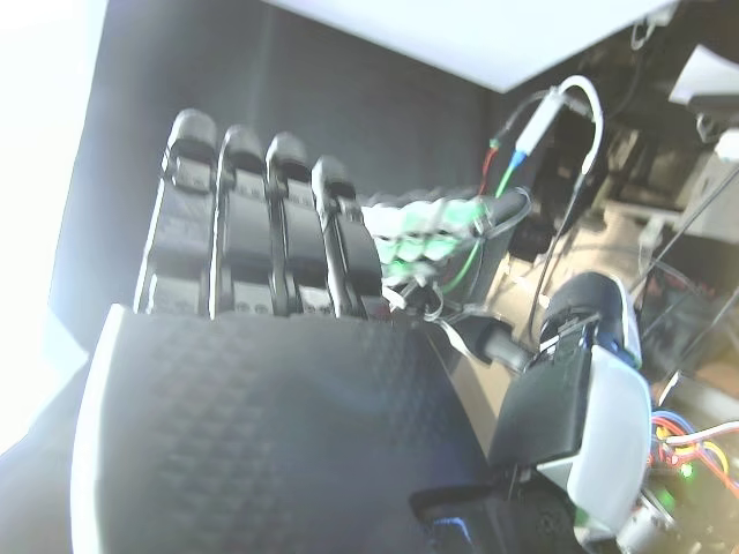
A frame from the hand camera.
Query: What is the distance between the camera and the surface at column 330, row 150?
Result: around 0.787 m
